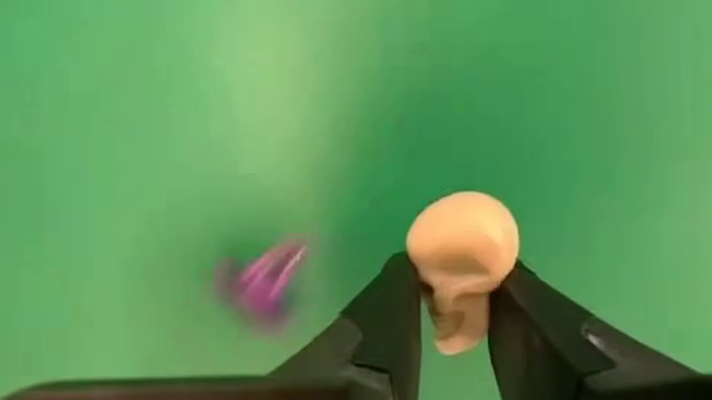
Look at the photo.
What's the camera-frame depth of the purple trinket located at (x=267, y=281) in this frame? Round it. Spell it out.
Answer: thirteen centimetres
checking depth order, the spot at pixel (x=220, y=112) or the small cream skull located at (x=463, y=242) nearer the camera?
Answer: the small cream skull located at (x=463, y=242)
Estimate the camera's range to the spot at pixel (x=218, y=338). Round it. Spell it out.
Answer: thirteen centimetres
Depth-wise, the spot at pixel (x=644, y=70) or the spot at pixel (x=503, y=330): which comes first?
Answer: the spot at pixel (x=503, y=330)
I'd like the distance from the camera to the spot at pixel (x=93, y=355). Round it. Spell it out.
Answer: thirteen centimetres
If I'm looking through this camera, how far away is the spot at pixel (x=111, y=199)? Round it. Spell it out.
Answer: twelve centimetres
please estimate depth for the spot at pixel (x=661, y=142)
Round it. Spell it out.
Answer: eleven centimetres
